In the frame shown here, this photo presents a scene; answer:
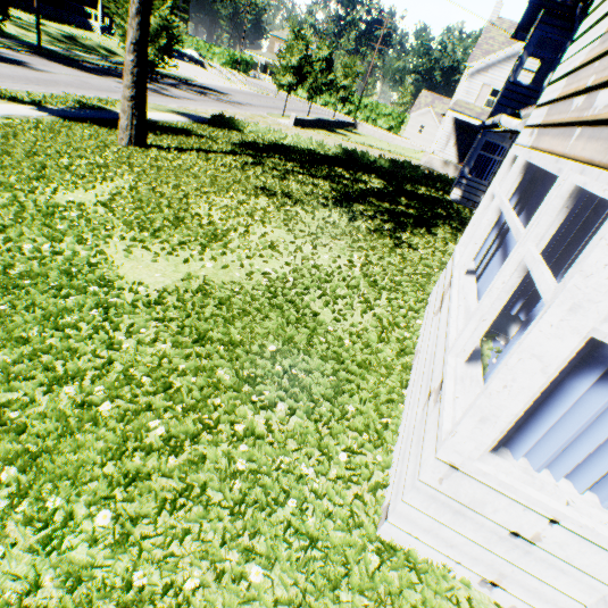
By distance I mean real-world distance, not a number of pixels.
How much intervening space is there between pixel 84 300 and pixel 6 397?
142 cm

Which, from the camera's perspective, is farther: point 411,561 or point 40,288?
point 40,288

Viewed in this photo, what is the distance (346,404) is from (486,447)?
1654 mm

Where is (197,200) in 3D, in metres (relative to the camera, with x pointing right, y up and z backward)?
(-2.30, 2.25, -7.86)

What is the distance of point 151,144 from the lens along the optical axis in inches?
477

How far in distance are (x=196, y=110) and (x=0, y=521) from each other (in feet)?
80.2

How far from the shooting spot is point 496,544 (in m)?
2.20

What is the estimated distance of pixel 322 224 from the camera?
8386 mm

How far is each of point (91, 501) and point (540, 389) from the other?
9.03 ft

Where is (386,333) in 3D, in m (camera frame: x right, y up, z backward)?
(1.10, -0.38, -4.78)

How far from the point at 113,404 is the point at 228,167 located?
955cm

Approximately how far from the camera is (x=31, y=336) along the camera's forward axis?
11.4 ft

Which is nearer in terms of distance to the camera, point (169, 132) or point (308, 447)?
point (308, 447)

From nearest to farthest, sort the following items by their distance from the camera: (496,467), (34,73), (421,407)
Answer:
1. (496,467)
2. (421,407)
3. (34,73)

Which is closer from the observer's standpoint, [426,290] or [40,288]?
[40,288]

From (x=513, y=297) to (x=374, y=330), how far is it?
212 centimetres

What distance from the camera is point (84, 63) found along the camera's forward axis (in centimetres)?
2472

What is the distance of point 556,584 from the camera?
7.07 feet

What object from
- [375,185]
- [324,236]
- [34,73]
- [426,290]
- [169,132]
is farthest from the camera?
[34,73]

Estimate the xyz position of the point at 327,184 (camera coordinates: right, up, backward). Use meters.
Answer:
(0.79, 3.94, -11.81)

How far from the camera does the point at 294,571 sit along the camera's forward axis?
223cm

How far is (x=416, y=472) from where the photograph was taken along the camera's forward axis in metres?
2.32

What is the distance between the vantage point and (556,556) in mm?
2069
